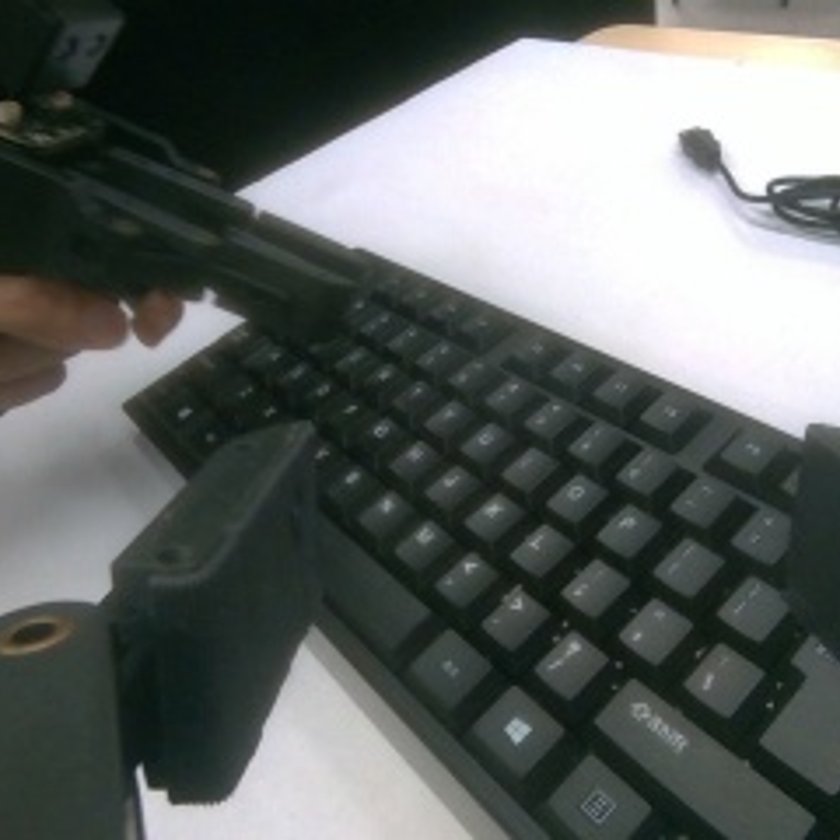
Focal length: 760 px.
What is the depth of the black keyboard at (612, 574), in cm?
20.1
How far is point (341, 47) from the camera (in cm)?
62.1
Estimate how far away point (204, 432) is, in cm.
28.0
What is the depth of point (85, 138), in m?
0.24
